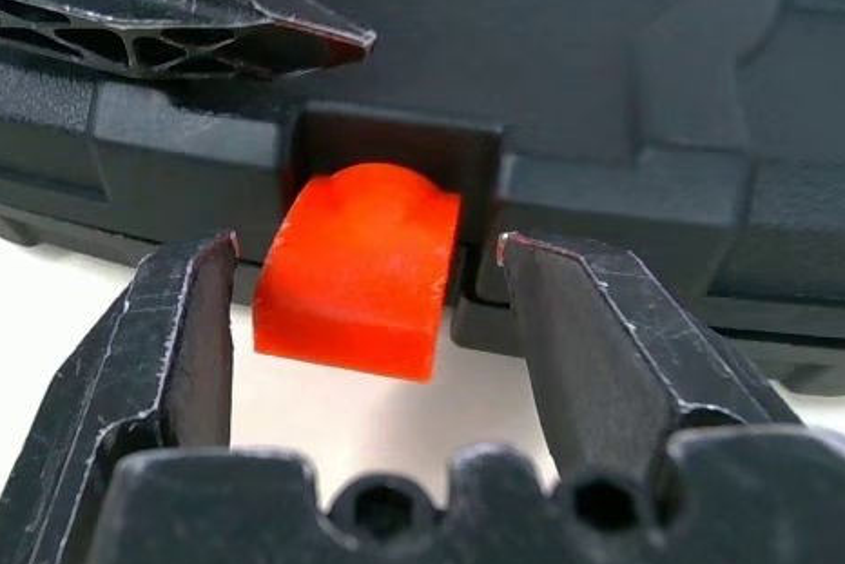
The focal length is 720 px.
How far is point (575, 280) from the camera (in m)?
0.08
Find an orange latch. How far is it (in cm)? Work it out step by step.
Pixel: (359, 271)
Endpoints: (269, 248), (449, 281)
Size in the image = √((449 - 269)² + (281 - 248)²) = 183 px
Real size ≈ 3.0 cm
Depth = focal length · real size / size in the image = 720 · 3.0 / 183 = 11.8 cm
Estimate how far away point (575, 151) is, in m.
0.12
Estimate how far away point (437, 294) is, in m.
0.11
